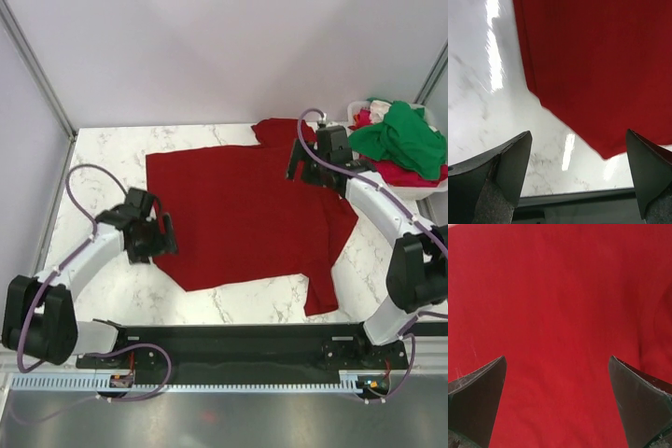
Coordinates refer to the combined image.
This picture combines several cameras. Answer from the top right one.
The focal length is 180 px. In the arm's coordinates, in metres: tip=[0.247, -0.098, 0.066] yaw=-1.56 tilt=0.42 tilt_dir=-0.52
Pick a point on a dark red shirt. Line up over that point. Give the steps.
Dark red shirt: pixel (624, 69)
Spot straight below the gripper: (565, 104)
Error right in the picture ~ 0.062 m
Error up in the picture ~ 0.034 m
Picture right, in the arm's axes = (cos(yaw), sin(yaw)) = (cos(-1.56), sin(-1.56)) = (0.011, -1.000)
Picture up, in the arm's axes = (-sin(yaw), cos(yaw)) = (1.000, 0.011)
Move = error right * picture right + error up * picture up = 0.062 * (0.011, -1.000) + 0.034 * (1.000, 0.011) = (0.035, -0.062) m
New position = tip + move = (0.247, -0.098) + (0.035, -0.062) = (0.282, -0.160) m
Length of the move = sqrt(0.035**2 + (-0.062)**2) = 0.071 m
Lined up before the move (within 0.02 m)? 0.071 >= 0.02, so no
